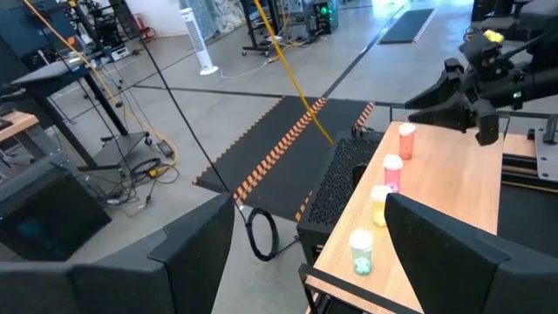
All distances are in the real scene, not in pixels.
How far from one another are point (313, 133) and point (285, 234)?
1055 mm

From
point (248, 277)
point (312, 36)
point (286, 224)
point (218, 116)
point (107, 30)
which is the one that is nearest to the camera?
point (248, 277)

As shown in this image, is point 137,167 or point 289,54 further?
point 289,54

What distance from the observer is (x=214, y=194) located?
2.089m

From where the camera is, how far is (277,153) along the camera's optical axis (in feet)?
7.606

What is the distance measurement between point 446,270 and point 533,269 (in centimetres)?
1.9

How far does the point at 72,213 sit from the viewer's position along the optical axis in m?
1.881

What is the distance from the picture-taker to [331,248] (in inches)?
15.45

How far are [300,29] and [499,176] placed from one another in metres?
4.641

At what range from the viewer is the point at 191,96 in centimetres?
372.2

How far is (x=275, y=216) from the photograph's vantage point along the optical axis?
5.855 feet

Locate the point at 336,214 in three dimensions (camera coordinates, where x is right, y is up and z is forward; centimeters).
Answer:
(19.7, -19.5, 101.5)

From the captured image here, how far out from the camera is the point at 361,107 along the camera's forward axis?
8.443 ft

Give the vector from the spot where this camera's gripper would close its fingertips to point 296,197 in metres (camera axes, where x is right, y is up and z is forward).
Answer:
(0.093, -0.231, 1.765)

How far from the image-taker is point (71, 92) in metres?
4.895

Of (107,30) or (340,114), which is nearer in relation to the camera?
(340,114)

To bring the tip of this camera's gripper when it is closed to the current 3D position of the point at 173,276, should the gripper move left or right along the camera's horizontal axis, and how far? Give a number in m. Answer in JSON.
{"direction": "left", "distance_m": 0.034}

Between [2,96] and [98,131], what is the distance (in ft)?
4.082

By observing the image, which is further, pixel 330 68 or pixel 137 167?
pixel 330 68

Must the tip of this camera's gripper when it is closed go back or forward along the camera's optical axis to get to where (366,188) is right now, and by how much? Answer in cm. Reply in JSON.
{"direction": "forward", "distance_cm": 35.7}

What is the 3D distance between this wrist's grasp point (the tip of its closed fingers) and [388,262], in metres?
0.303

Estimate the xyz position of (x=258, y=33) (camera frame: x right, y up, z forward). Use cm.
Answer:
(-40.5, 225.0, 501.4)

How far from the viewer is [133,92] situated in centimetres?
442.8

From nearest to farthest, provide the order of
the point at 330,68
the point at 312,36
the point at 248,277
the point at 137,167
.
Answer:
the point at 248,277
the point at 137,167
the point at 330,68
the point at 312,36

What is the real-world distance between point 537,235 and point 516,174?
5.56 inches

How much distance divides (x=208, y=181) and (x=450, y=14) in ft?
13.539

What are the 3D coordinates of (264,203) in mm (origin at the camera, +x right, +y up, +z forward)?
(-111, -294, 1896)
